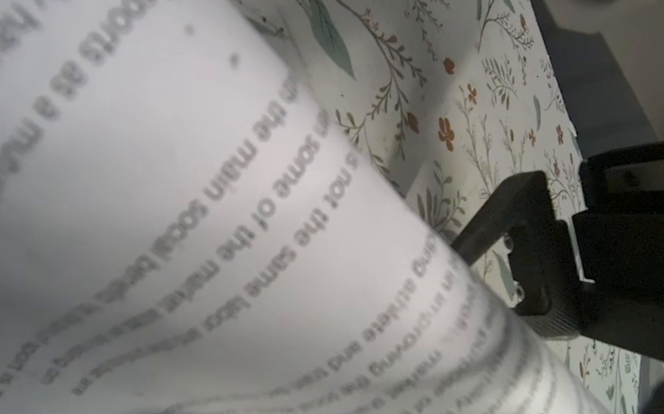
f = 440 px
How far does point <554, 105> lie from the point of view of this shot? That's 39 cm.
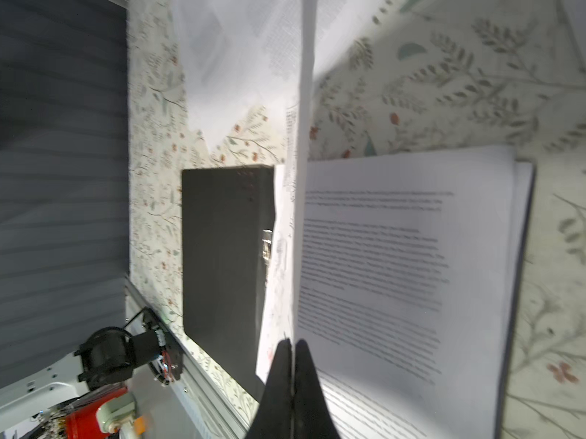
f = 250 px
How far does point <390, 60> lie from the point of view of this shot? That's 20 cm.
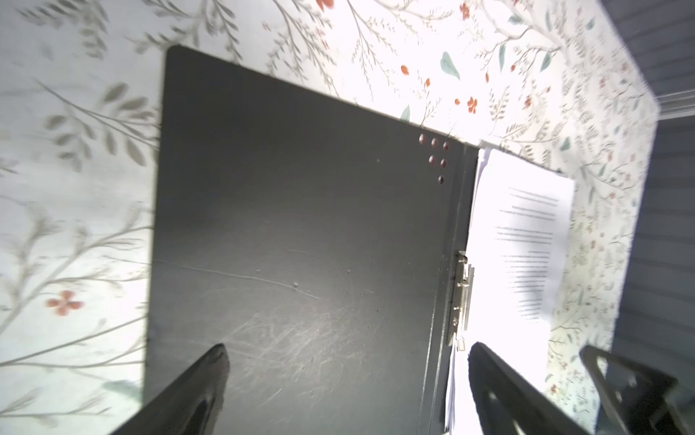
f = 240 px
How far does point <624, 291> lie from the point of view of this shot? That's 58 cm.
